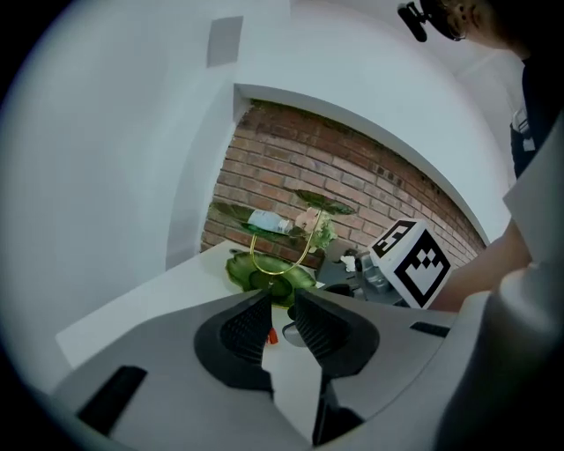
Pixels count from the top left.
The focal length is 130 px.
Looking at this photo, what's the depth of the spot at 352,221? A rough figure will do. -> 0.57 m
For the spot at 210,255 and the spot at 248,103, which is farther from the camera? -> the spot at 248,103
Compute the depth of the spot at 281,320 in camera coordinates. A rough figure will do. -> 0.24 m
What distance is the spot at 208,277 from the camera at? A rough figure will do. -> 0.29 m
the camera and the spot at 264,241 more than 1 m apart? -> nope
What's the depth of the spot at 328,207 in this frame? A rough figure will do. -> 0.29 m
